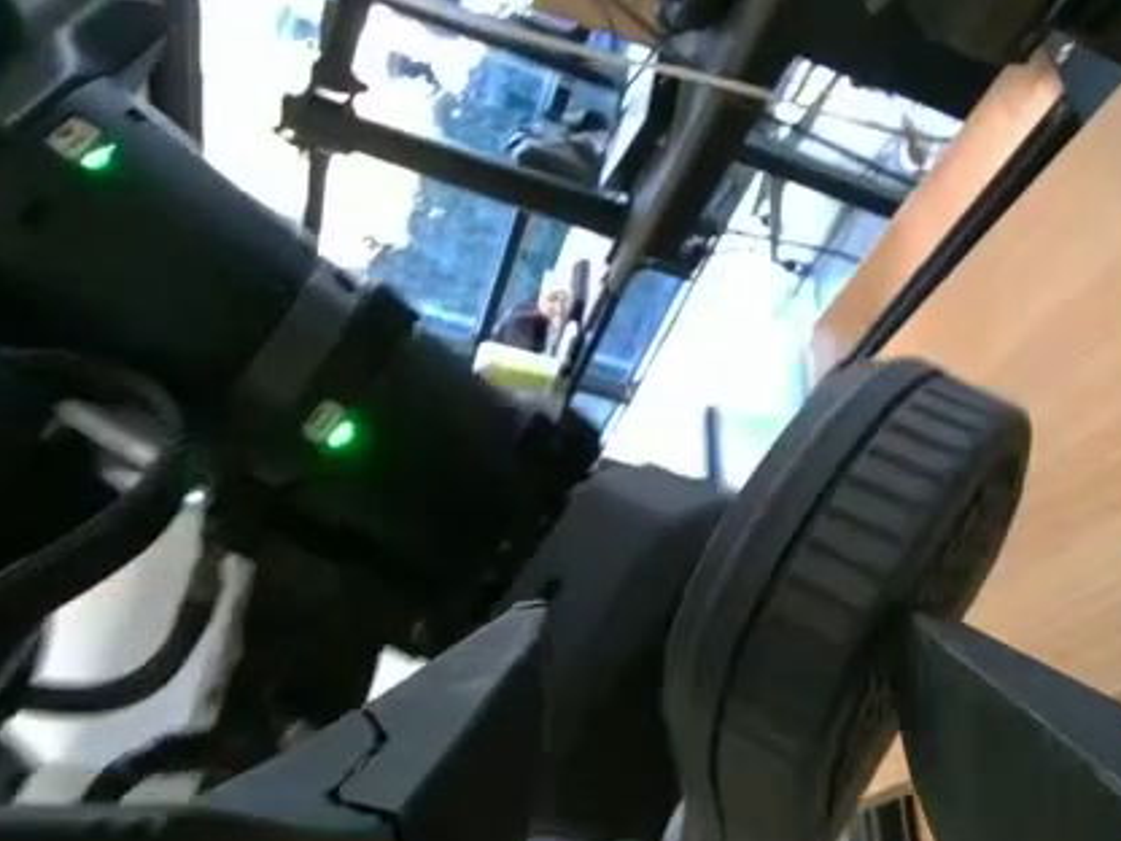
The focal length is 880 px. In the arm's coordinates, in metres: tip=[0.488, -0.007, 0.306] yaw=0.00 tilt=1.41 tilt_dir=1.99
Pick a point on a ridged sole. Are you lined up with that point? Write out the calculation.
Ridged sole: pixel (860, 580)
Where the gripper would land if it went straight down: (829, 667)
Error right in the picture ≈ 0.009 m
Error up in the picture ≈ 0.008 m
Picture right, in the arm's axes = (cos(yaw), sin(yaw)) = (cos(0.00), sin(0.00)) = (1.000, 0.000)
Picture up, in the arm's axes = (-sin(yaw), cos(yaw)) = (0.000, 1.000)
Move = error right · picture right + error up · picture up = 0.009 · (1.000, 0.000) + 0.008 · (0.000, 1.000) = (0.009, 0.008) m
Goal = tip + move = (0.488, -0.007) + (0.009, 0.008) = (0.497, 0.001) m
Length of the move = √(0.009² + 0.008²) = 0.012 m
Lined up (within 0.02 m)? 0.012 < 0.02, so yes
